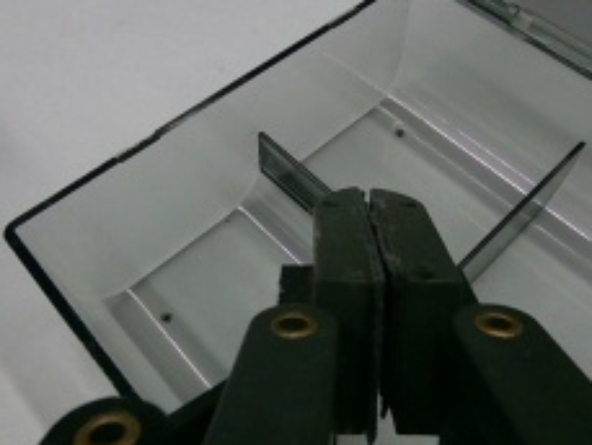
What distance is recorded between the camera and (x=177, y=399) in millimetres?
135

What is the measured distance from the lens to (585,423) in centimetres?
5.4

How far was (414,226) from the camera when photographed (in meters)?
0.09

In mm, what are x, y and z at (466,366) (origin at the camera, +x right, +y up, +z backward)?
(20, -17, -65)

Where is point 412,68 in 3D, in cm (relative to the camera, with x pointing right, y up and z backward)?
(3.8, 5.0, -18.1)

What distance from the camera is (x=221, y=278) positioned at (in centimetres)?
15.1

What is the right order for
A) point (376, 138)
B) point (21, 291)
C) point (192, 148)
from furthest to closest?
point (376, 138) → point (21, 291) → point (192, 148)

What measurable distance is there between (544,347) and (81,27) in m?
0.20

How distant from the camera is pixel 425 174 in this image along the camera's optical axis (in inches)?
6.63

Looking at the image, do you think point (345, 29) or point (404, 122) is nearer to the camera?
point (345, 29)

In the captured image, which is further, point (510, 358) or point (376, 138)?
point (376, 138)

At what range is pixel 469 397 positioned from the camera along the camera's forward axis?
0.07 m

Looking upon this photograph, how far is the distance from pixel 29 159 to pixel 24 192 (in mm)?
13

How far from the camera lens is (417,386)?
7.7 cm

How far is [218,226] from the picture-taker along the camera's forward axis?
0.16 m

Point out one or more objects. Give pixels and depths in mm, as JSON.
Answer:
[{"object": "thin grey divider", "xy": [288, 166], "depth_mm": 144}]

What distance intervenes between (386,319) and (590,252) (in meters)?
0.10

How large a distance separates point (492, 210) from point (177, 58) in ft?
0.39
